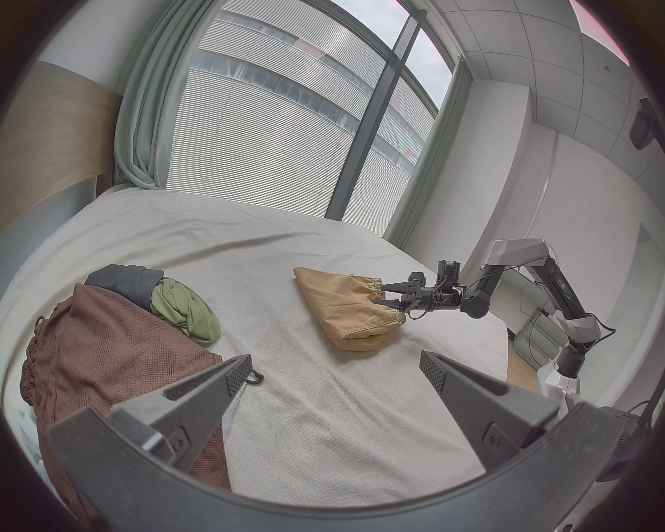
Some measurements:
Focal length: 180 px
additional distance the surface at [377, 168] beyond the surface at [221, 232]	0.978m.
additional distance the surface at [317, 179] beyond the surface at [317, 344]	1.034m.
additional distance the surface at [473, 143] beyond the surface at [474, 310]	1.131m.
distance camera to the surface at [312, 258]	0.632m.
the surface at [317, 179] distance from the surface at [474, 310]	1.363m.
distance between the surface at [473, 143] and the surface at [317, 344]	2.564m.
